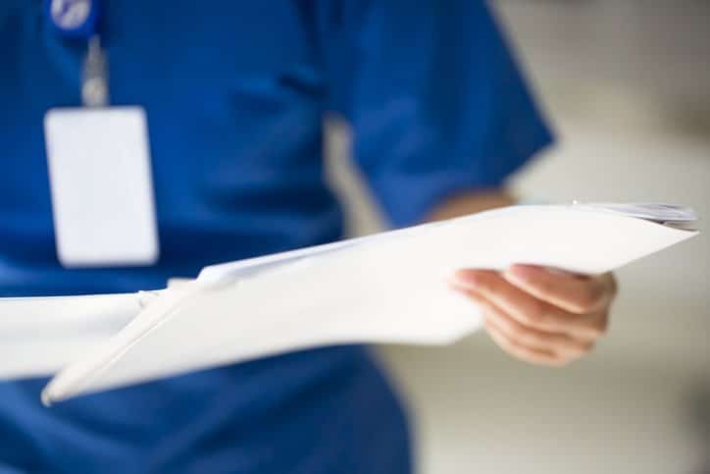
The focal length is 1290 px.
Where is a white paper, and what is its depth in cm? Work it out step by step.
Location: (352, 289)
Edge pixels: (43, 393), (685, 231)
Apparent size = √((685 - 43)² + (393 - 231)²) = 662 px
True size ≈ 31.1 cm
Distance from the camera = focal length × true size / apparent size = 1290 × 31.1 / 662 = 60.6 cm
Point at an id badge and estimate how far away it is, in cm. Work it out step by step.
Location: (101, 185)
Edge pixels: (91, 109), (113, 266)
Apparent size = √((113 - 91)² + (266 - 109)²) = 159 px
True size ≈ 8.7 cm
Distance from the camera = focal length × true size / apparent size = 1290 × 8.7 / 159 = 70.6 cm
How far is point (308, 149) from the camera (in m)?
0.814
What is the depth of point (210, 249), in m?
0.765
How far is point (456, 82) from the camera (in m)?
0.834
